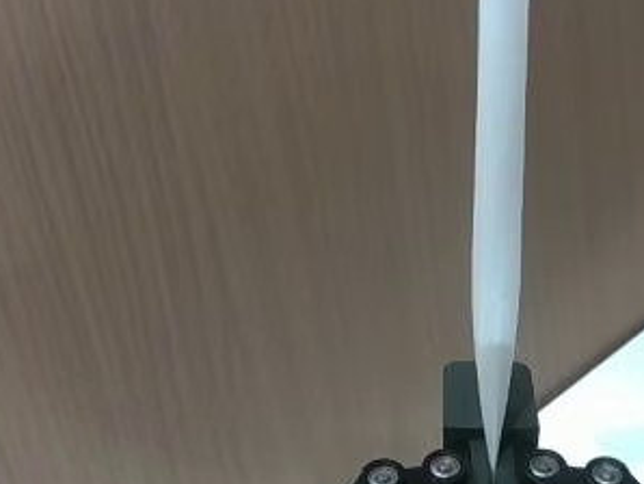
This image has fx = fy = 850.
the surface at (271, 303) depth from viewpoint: 40 cm
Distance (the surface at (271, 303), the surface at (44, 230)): 11 cm
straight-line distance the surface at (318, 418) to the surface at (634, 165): 30 cm
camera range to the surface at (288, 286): 41 cm
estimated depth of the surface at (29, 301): 33 cm
